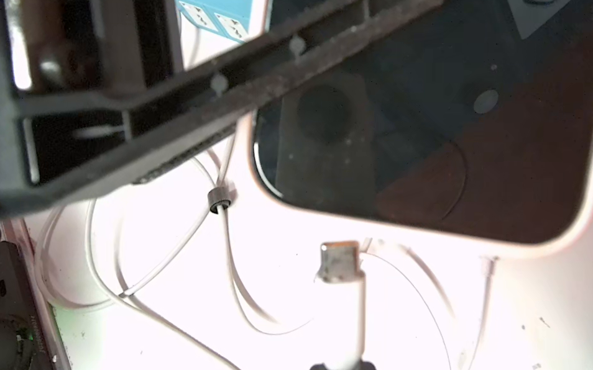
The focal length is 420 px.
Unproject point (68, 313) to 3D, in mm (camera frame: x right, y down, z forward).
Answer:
(-186, 97, 375)

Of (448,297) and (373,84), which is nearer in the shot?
(373,84)

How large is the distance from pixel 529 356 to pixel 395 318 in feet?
0.273

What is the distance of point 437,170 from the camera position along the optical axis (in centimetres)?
8.2

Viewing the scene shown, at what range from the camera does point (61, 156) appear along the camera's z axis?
0.067 metres

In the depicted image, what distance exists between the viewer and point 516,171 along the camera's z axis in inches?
3.16

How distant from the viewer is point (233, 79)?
72 millimetres

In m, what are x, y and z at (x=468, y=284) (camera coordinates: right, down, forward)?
(0.115, 0.061, 0.274)

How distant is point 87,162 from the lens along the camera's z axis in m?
0.070

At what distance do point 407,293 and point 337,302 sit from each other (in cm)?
19.8

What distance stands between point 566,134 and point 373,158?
3.9 centimetres

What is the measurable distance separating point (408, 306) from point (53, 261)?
0.313m

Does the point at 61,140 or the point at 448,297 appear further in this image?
the point at 448,297

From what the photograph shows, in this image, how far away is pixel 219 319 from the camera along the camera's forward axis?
327mm

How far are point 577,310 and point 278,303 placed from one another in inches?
7.75

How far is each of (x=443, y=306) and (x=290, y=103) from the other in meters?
0.234

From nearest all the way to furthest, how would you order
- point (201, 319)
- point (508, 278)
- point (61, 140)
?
point (61, 140), point (508, 278), point (201, 319)

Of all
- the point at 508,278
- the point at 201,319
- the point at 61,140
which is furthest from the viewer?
the point at 201,319

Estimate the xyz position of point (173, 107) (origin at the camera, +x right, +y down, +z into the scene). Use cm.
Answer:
(-2.0, -1.2, 7.1)

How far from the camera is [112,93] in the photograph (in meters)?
0.071

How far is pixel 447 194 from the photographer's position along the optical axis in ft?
0.269

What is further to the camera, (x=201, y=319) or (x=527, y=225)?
(x=201, y=319)

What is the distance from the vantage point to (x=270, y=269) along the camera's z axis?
1.072 feet
